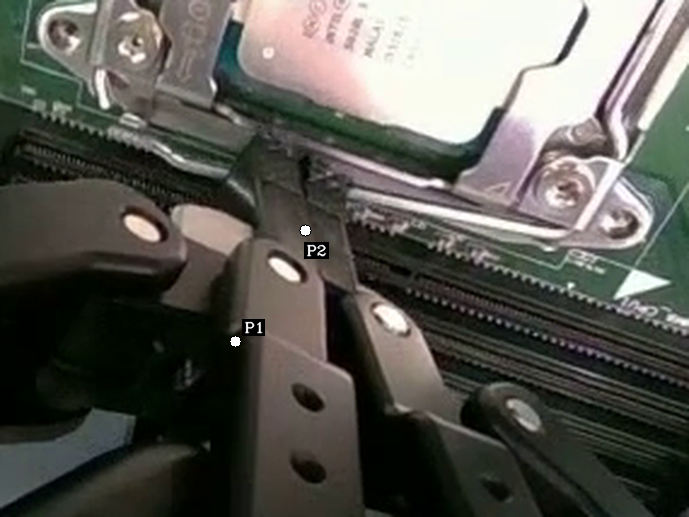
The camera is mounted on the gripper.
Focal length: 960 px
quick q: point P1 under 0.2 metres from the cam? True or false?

true

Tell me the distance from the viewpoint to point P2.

0.130 metres

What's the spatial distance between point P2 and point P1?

0.036 metres

